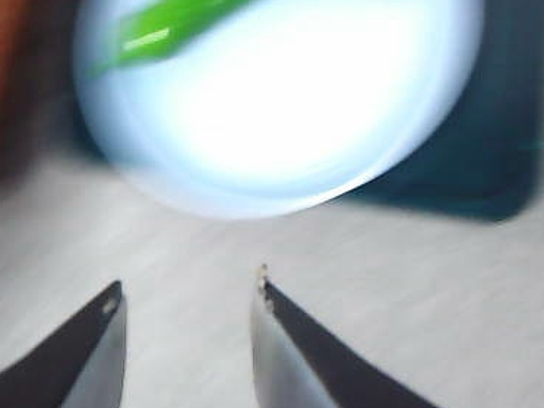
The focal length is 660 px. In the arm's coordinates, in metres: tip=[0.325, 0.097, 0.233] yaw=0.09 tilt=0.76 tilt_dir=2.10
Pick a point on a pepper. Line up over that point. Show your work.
Pepper: pixel (151, 34)
Going straight down, the gripper lands at: (357, 359)
Error right in the picture ≈ -0.093 m
Error up in the picture ≈ 0.169 m
Picture right, in the arm's axes = (cos(yaw), sin(yaw)) = (cos(0.09), sin(0.09)) = (0.996, 0.090)
Picture up, in the arm's axes = (-sin(yaw), cos(yaw)) = (-0.090, 0.996)
Move = error right × picture right + error up × picture up = -0.093 × (0.996, 0.090) + 0.169 × (-0.090, 0.996) = (-0.108, 0.160) m
New position = tip + move = (0.325, 0.097) + (-0.108, 0.160) = (0.217, 0.257) m
Distance to move = √((-0.108)² + 0.160²) = 0.193 m
Lined up to begin with (within 0.02 m)? 0.193 ≥ 0.02, so no
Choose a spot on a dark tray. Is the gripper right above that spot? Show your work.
Dark tray: pixel (476, 168)
Going straight down, the gripper lands at: (357, 359)
Error right in the picture ≈ 0.062 m
Error up in the picture ≈ 0.087 m
Picture right, in the arm's axes = (cos(yaw), sin(yaw)) = (cos(0.09), sin(0.09)) = (0.996, 0.090)
Picture up, in the arm's axes = (-sin(yaw), cos(yaw)) = (-0.090, 0.996)
Move = error right × picture right + error up × picture up = 0.062 × (0.996, 0.090) + 0.087 × (-0.090, 0.996) = (0.054, 0.092) m
New position = tip + move = (0.325, 0.097) + (0.054, 0.092) = (0.379, 0.189) m
Distance to move = √(0.054² + 0.092²) = 0.107 m
Lined up (within 0.02 m)? 0.107 ≥ 0.02, so no
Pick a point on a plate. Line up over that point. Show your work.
Plate: pixel (313, 88)
Going straight down, the gripper lands at: (357, 359)
Error right in the picture ≈ -0.012 m
Error up in the picture ≈ 0.137 m
Picture right, in the arm's axes = (cos(yaw), sin(yaw)) = (cos(0.09), sin(0.09)) = (0.996, 0.090)
Picture up, in the arm's axes = (-sin(yaw), cos(yaw)) = (-0.090, 0.996)
Move = error right × picture right + error up × picture up = -0.012 × (0.996, 0.090) + 0.137 × (-0.090, 0.996) = (-0.024, 0.135) m
New position = tip + move = (0.325, 0.097) + (-0.024, 0.135) = (0.301, 0.232) m
Distance to move = √((-0.024)² + 0.135²) = 0.137 m
Lined up to begin with (within 0.02 m)? 0.137 ≥ 0.02, so no
